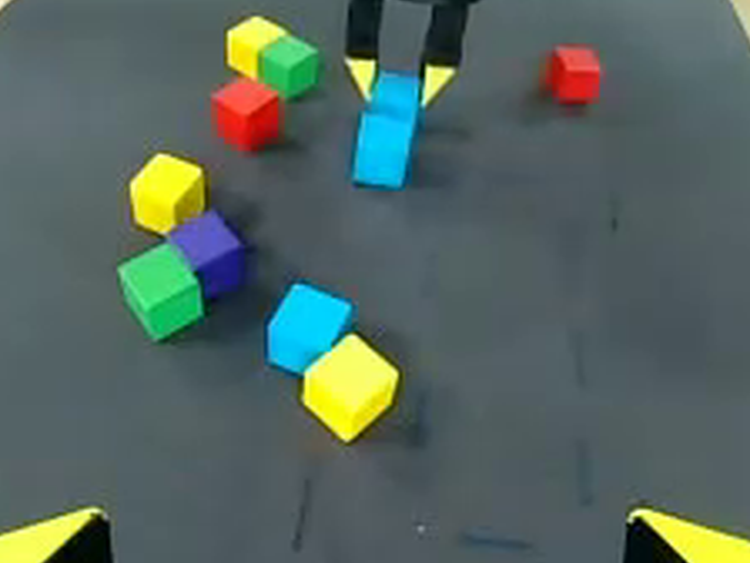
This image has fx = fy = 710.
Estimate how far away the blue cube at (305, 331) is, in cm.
33.8
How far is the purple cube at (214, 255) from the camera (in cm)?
36.3
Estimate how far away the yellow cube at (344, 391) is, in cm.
31.5
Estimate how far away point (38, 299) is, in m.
0.344
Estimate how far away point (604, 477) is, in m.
0.326
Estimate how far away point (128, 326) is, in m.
0.343
